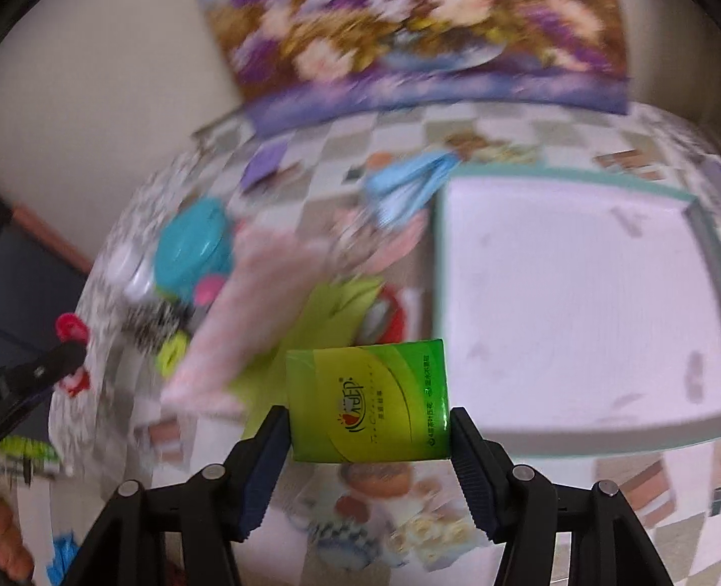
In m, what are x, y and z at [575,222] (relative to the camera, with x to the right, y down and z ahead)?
(0.186, -0.067, 0.218)

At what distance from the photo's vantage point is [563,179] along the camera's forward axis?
0.738ft

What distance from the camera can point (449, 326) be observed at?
0.214 m

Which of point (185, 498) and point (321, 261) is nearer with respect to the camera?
point (185, 498)

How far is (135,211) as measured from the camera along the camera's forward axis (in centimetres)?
57.1

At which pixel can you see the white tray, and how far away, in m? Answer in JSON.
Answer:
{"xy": [586, 298], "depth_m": 0.188}

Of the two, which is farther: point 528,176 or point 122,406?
point 122,406

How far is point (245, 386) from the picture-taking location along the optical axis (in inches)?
8.17

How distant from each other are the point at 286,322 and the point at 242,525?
0.159 meters

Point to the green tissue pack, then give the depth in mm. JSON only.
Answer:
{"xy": [367, 403], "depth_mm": 106}

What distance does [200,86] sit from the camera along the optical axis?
0.463 metres

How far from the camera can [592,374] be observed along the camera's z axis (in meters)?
0.163

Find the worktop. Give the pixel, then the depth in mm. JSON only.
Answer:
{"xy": [602, 483], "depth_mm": 55}

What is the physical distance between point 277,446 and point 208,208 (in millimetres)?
229

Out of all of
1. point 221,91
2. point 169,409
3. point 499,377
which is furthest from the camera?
point 221,91

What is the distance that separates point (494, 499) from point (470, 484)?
0.019 meters

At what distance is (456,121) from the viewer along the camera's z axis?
331mm

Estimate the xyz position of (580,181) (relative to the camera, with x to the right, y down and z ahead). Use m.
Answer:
(0.200, -0.110, 0.219)

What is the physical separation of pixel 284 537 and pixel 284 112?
53.3cm

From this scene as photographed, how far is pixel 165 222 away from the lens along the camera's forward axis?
0.460 meters
